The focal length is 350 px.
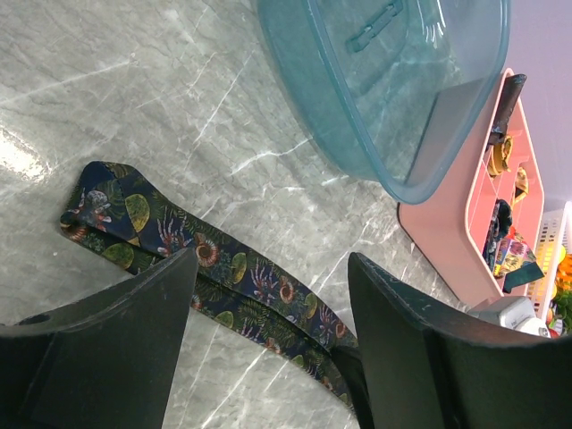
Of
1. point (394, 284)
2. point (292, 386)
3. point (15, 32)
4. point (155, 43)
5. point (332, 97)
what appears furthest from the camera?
point (292, 386)

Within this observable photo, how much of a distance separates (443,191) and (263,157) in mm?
219

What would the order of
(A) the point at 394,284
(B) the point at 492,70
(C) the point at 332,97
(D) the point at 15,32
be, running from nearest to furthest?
(A) the point at 394,284, (D) the point at 15,32, (C) the point at 332,97, (B) the point at 492,70

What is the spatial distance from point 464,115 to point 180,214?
0.316m

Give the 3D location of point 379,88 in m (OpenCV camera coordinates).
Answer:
(0.103, -0.139, 0.379)

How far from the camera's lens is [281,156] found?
28.8cm

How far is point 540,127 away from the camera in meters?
0.561

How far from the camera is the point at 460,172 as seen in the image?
0.378 meters

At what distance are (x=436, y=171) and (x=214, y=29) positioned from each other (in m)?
0.222

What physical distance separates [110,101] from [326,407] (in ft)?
1.084

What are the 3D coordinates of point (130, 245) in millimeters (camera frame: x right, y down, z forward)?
(-90, 17, 203)

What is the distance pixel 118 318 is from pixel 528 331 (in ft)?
0.706

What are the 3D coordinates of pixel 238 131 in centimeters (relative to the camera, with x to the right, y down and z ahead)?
(-3.4, -6.2, 25.7)

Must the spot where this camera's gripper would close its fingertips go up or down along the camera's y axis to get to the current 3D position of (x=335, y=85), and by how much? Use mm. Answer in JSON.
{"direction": "up", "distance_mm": 98}

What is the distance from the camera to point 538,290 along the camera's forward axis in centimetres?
58.8

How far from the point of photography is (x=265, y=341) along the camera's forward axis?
0.281 m

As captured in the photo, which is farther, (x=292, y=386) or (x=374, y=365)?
(x=292, y=386)

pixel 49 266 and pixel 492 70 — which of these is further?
pixel 492 70

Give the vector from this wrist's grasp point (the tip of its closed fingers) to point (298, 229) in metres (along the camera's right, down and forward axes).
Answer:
(0.018, -0.007, 0.157)

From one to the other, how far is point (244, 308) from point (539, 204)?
569mm

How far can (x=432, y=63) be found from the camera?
18.06 inches

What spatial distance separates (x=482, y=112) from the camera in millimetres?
400

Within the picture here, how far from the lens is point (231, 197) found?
0.256 m

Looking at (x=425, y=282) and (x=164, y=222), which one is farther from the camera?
(x=425, y=282)

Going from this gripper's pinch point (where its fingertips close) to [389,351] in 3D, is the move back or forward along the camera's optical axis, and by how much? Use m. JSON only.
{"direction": "back", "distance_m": 0.057}

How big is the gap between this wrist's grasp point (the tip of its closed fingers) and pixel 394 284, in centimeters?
5.9

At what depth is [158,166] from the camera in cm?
21.8
